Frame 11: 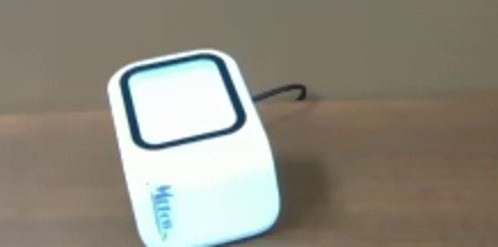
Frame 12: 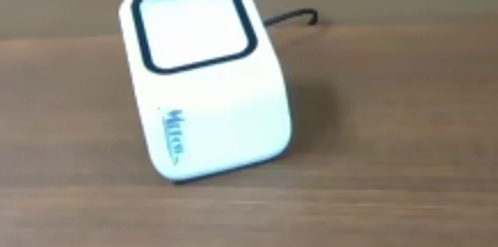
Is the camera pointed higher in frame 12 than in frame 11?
No.

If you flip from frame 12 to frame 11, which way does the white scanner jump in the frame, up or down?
Down.

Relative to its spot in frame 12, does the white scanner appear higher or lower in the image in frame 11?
Lower.

